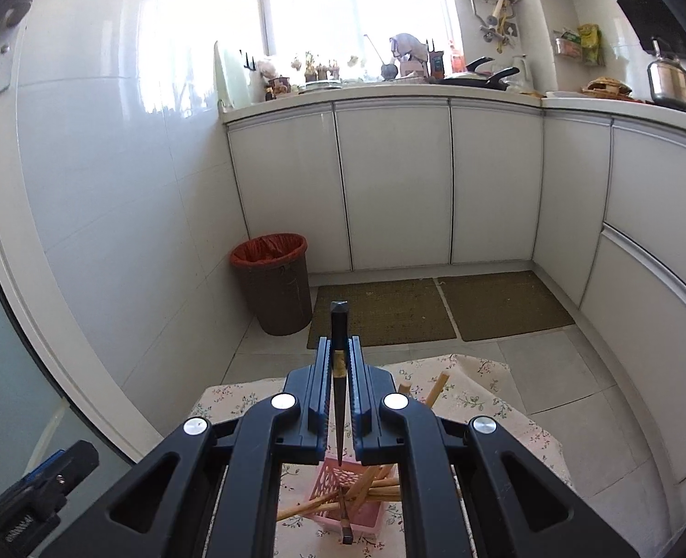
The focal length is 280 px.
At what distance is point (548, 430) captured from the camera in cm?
50.3

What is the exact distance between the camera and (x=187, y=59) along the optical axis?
570mm

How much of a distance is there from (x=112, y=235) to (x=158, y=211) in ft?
0.552

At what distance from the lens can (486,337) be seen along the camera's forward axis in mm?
841

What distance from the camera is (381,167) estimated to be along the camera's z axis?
93.0 centimetres

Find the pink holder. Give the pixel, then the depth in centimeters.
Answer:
[331, 485], 23.6 centimeters

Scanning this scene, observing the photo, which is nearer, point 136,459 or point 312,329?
point 136,459

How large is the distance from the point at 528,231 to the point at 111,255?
54.11 inches

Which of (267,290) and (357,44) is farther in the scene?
(357,44)

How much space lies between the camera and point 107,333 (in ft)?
1.285

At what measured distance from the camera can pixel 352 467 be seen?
0.248m

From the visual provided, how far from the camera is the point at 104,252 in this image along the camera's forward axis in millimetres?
398

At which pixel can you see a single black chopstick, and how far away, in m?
(338, 341), 0.124 m

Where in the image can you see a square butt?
(346,521)

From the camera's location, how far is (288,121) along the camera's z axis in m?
0.860

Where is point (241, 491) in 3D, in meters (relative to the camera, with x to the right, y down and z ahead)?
(-0.020, 0.042, 0.041)

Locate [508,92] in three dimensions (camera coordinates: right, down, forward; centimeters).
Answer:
(59.7, -66.3, 72.4)

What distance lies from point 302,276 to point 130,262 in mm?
557

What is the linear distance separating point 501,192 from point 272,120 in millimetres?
885

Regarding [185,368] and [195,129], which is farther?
[195,129]
